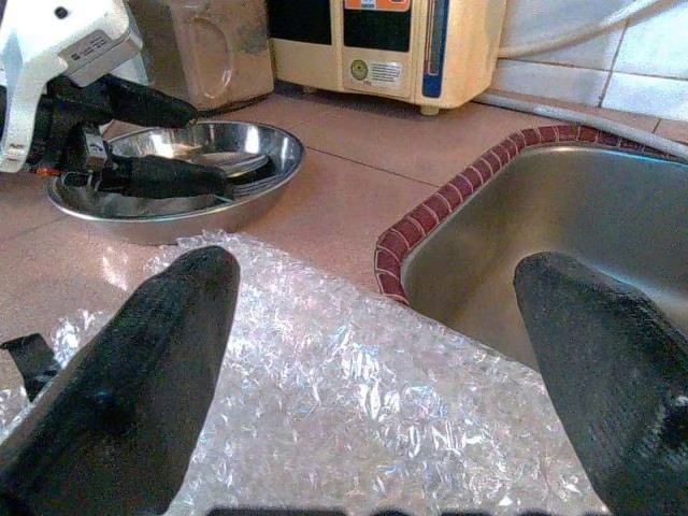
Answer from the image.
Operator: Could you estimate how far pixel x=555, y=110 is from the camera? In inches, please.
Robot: approx. 16.0 in
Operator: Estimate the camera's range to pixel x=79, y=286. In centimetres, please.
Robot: approx. 23.5 cm
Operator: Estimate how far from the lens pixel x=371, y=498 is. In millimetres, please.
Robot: approx. 112 mm
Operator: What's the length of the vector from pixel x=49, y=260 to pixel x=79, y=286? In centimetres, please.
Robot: approx. 4.1 cm
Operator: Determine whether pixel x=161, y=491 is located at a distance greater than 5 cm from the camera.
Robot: yep
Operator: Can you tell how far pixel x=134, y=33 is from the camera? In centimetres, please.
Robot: approx. 20.0 cm
